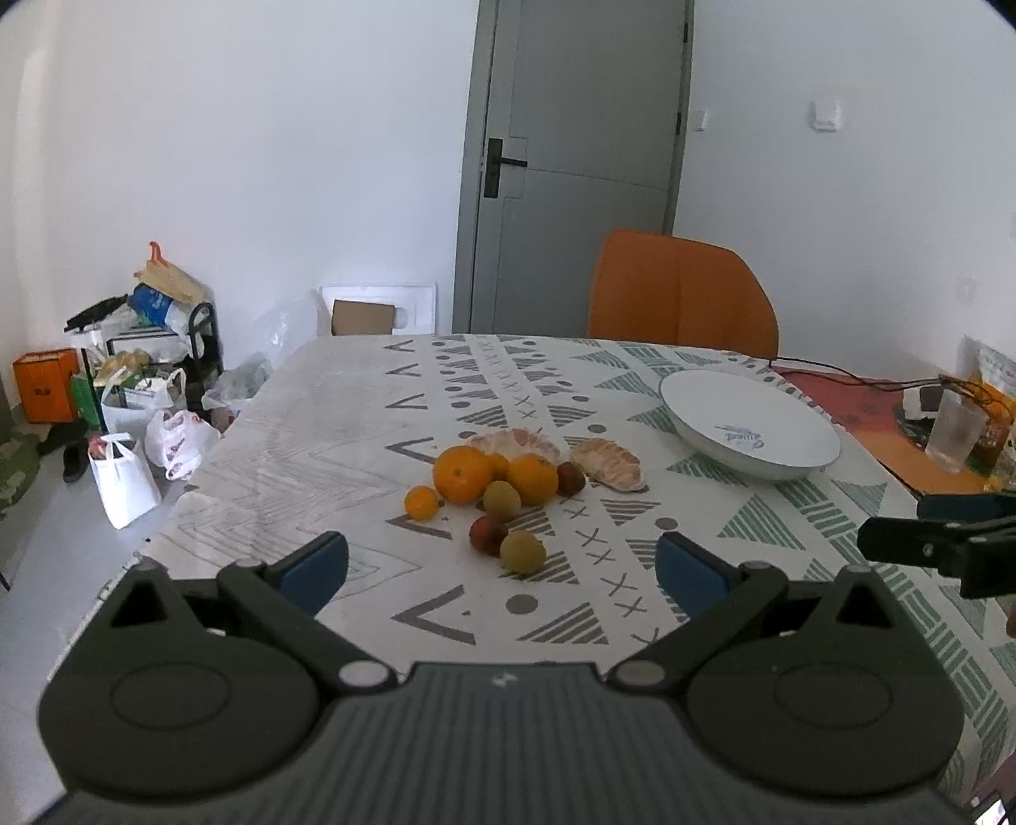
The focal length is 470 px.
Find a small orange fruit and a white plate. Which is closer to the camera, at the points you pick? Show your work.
Small orange fruit: pixel (463, 474), depth ~ 32.3 cm
White plate: pixel (738, 419), depth ~ 48.7 cm
Compare the depths: 32.3 < 48.7
Closer to the camera: small orange fruit
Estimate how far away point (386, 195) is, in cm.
158.9
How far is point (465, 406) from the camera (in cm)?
45.6
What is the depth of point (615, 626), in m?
0.248
